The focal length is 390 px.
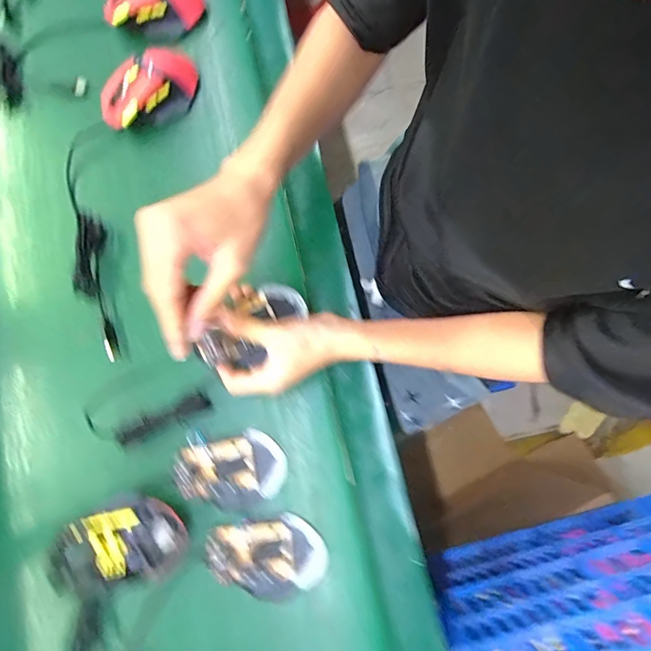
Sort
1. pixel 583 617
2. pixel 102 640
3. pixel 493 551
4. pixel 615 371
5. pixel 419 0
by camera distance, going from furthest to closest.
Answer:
1. pixel 493 551
2. pixel 583 617
3. pixel 102 640
4. pixel 419 0
5. pixel 615 371

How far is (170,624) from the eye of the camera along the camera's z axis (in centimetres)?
38.9

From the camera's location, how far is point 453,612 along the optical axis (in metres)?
0.517

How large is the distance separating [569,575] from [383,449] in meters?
0.374

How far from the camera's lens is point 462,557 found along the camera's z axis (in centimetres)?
64.5

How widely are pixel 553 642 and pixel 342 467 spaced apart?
1.017 ft

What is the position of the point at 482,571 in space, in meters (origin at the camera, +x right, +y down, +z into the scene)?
(0.241, 0.376, 0.589)

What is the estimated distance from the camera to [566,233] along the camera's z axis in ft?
0.893

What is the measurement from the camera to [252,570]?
36.8cm

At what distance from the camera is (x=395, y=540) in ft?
1.237

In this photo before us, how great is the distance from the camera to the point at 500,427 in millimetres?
1104

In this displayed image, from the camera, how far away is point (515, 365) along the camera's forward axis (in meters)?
0.356

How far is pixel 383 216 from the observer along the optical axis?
47.4 cm

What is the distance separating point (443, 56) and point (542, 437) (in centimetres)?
105.6

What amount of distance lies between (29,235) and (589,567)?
3.349ft

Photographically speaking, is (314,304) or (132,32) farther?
(132,32)

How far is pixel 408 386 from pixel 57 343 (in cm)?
79.5

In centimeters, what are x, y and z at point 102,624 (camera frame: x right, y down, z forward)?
(-21.8, 29.4, 37.8)

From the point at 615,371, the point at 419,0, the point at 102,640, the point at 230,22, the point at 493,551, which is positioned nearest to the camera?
the point at 615,371

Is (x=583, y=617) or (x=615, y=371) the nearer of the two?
(x=615, y=371)

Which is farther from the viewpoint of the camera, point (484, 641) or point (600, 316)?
point (484, 641)

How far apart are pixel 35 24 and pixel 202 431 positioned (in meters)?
0.597

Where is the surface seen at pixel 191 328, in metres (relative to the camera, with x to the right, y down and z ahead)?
(-0.096, 0.002, 0.276)
